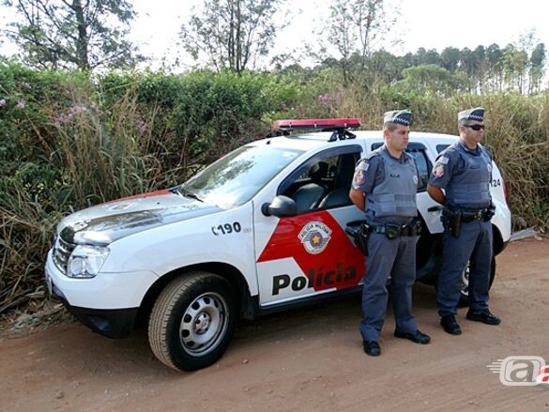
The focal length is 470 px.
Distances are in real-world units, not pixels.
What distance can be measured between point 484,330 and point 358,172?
1.81 metres

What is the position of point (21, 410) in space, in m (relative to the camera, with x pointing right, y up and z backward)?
(-1.59, -1.29, -3.03)

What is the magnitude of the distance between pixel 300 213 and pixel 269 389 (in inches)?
50.2

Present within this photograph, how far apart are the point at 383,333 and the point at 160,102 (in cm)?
445

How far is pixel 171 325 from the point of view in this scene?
3204 millimetres

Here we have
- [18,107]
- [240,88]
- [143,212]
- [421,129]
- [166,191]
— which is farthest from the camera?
[421,129]

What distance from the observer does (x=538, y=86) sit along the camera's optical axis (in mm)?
9481

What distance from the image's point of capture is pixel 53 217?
200 inches

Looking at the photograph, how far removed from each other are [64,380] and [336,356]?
195cm

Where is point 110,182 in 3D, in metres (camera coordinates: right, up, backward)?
(-1.87, 0.27, -5.46)

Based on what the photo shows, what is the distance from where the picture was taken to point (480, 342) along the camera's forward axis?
377cm

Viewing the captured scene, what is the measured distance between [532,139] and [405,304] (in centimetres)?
626

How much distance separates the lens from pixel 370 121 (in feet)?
25.6

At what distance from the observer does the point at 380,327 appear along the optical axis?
366cm

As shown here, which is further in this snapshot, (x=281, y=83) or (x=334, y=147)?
(x=281, y=83)

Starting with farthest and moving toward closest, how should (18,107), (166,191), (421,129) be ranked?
1. (421,129)
2. (18,107)
3. (166,191)

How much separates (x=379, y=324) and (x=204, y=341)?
1.34 metres

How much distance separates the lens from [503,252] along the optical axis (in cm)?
671

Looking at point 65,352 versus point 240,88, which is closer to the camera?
point 65,352

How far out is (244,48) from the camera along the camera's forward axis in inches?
791

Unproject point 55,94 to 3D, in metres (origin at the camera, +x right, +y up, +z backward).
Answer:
(-2.60, 1.33, -5.74)

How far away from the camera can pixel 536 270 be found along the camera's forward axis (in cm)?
576

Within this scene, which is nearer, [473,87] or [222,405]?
[222,405]
